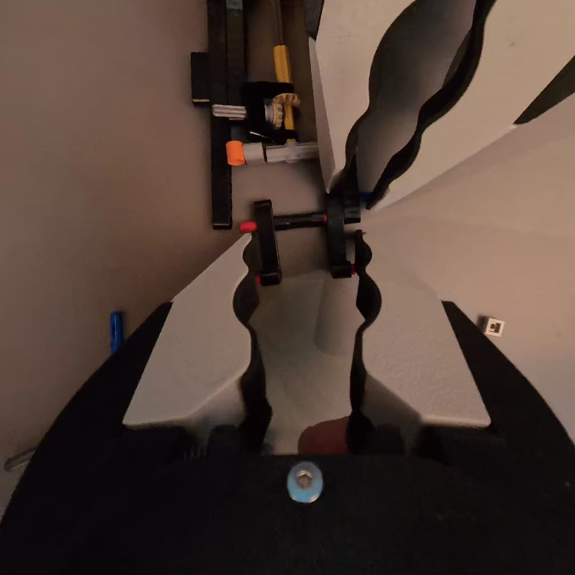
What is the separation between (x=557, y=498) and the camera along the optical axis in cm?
5.1

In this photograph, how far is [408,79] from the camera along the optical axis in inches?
5.51

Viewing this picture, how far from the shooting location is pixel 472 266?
150 mm

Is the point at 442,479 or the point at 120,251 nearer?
the point at 442,479

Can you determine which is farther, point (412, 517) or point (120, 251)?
point (120, 251)

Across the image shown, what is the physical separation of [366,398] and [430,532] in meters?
0.030

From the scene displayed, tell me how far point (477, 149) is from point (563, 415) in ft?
0.491

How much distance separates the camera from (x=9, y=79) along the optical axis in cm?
15.5

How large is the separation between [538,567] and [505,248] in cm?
14.2

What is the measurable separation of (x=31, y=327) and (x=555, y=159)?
0.905 feet

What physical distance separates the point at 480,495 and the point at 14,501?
7.4 cm

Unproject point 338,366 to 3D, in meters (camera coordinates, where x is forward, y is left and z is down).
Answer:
(0.162, -0.027, 0.040)

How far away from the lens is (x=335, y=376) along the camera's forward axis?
0.163 meters

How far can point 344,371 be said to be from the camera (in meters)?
0.162

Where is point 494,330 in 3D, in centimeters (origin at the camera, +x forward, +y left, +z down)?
(15.1, -10.5, 2.1)

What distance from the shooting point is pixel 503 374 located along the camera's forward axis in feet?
0.228

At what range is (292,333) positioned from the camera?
0.532 ft

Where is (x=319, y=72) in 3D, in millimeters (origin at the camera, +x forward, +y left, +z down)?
(94, -11, -68)

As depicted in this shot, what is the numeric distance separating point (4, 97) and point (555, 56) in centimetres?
22.5

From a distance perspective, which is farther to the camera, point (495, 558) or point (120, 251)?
point (120, 251)

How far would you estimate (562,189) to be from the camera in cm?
14.1
